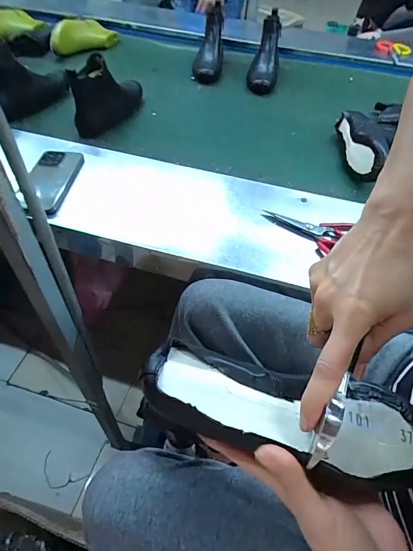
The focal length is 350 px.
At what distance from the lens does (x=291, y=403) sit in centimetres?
27.5

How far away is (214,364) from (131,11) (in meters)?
1.49

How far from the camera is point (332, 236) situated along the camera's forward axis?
0.58m

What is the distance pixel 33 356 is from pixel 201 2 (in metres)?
1.56

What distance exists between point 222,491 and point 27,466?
3.108ft

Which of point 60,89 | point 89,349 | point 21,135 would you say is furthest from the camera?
point 60,89

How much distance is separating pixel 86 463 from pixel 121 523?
831mm

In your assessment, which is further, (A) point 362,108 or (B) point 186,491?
(A) point 362,108

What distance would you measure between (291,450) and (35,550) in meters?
0.80

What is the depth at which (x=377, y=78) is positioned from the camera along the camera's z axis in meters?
1.22

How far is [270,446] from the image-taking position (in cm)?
23.9

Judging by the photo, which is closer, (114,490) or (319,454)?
(319,454)

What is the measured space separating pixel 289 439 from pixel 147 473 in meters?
0.18

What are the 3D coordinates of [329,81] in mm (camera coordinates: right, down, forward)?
(404, -636, 1143)

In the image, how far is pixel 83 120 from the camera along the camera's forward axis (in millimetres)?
790

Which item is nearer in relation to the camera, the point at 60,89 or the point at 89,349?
the point at 89,349

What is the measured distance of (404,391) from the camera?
35.7 cm

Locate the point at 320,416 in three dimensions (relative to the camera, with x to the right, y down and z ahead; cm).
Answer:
(7.6, 9.4, 23.2)

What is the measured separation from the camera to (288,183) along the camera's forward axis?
2.263 feet

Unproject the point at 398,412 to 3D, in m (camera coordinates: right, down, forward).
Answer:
(0.157, 0.112, 0.285)

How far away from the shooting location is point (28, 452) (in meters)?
1.06

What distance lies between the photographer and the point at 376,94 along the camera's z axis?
129.3 cm

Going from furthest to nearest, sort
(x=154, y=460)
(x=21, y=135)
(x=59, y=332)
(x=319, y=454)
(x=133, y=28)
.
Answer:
(x=133, y=28)
(x=21, y=135)
(x=59, y=332)
(x=154, y=460)
(x=319, y=454)
